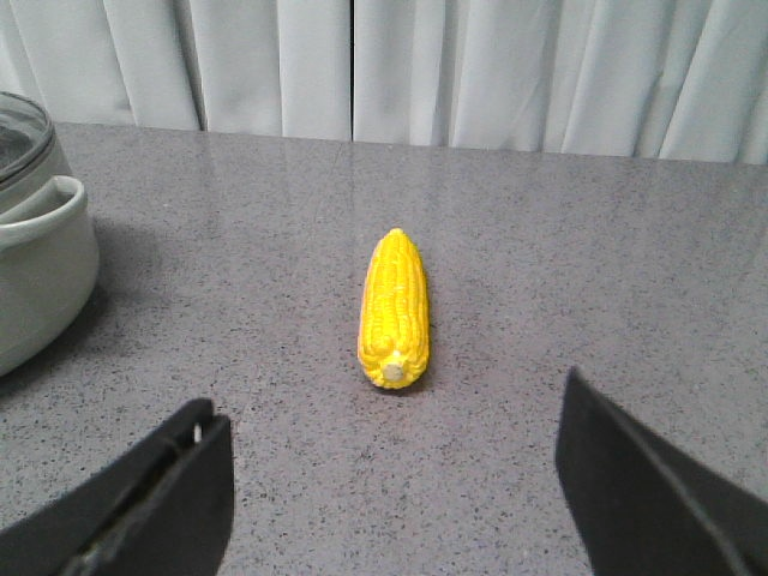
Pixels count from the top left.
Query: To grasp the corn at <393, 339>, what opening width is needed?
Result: Best guess: 4.7 cm.
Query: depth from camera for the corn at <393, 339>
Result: The camera is 38.4 cm from the corn at <393, 339>.
